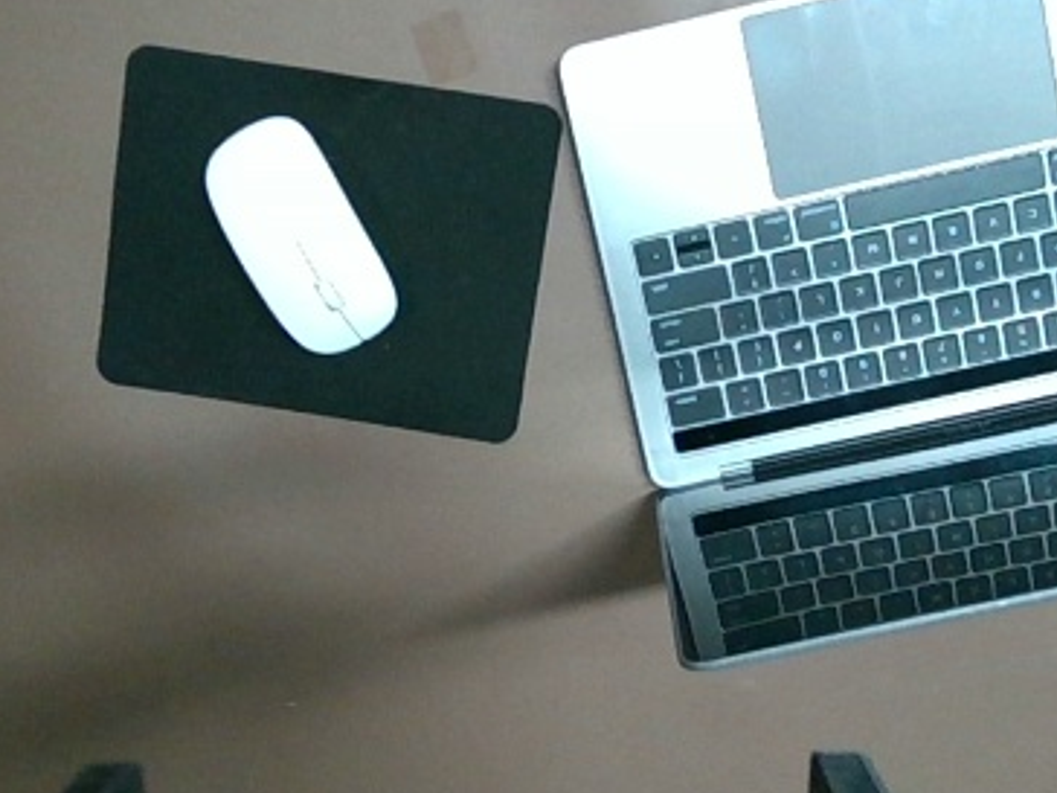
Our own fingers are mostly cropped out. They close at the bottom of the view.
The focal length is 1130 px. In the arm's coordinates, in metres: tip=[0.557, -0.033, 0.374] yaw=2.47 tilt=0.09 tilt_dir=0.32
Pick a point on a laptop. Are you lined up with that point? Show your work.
Laptop: at (930, 207)
Where the gripper would land: (571, 360)
Error right in the image: about 0.166 m
Error up in the image: about 0.069 m
Image right, in the arm's axes = (cos(yaw), sin(yaw)) = (cos(2.47), sin(2.47)) = (-0.783, 0.622)
Image up, in the arm's axes = (-sin(yaw), cos(yaw)) = (-0.622, -0.783)
Move = error right * image right + error up * image up = 0.166 * (-0.783, 0.622) + 0.069 * (-0.622, -0.783) = (-0.173, 0.049) m
New position = tip + move = (0.557, -0.033) + (-0.173, 0.049) = (0.384, 0.016) m
Length of the move = sqrt((-0.173)^2 + 0.049^2) = 0.180 m
Lined up (within 0.02 m)? 0.180 >= 0.02, so no
